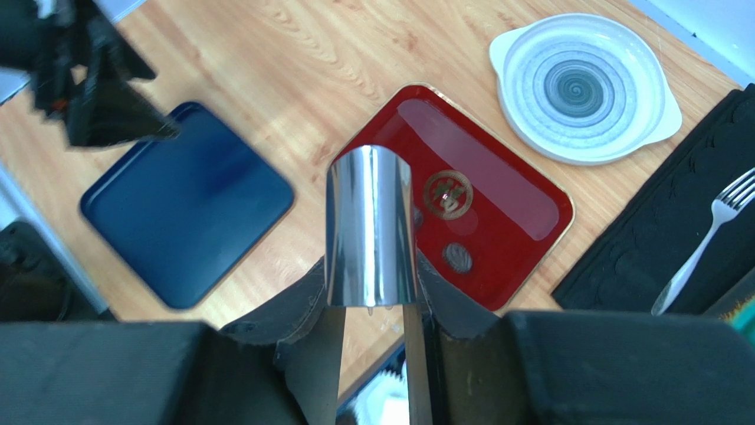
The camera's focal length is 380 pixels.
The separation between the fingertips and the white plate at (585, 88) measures 42 centimetres.
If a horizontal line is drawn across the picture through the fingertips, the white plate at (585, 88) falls above it.
